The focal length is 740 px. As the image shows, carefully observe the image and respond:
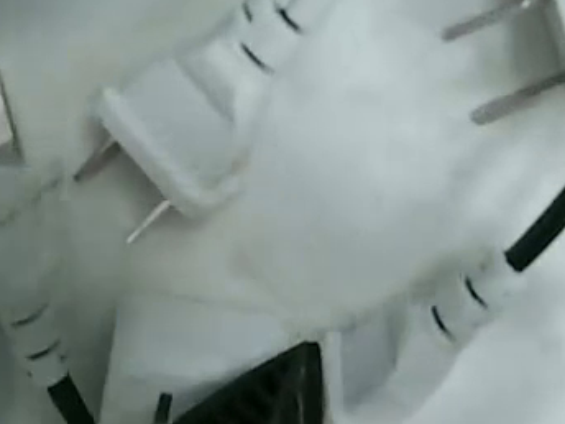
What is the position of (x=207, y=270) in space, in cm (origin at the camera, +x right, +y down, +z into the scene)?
(-1.4, 1.1, 13.7)

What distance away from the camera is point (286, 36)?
0.11 meters

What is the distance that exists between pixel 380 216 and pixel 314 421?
0.04 metres

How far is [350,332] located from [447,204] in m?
0.03

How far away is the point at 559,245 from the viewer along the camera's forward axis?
126mm

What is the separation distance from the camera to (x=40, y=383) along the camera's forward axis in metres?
0.15

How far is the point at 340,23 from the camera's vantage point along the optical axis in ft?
0.39

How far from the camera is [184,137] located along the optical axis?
0.11 meters

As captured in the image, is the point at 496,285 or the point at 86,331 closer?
the point at 496,285

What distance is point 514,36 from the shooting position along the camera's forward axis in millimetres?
114

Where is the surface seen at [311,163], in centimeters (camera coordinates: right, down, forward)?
(0.5, -0.8, 12.7)

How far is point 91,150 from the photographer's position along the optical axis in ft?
0.43

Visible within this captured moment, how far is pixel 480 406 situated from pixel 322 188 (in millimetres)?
54

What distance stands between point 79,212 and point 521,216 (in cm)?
7.7

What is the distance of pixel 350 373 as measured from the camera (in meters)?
0.14

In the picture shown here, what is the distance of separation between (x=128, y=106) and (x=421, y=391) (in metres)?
0.07

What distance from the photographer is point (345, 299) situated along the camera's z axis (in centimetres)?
13.6

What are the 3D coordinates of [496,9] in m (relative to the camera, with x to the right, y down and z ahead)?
(0.032, -0.031, 0.114)

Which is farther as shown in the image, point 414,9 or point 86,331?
point 86,331

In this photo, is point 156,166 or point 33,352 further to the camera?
point 33,352
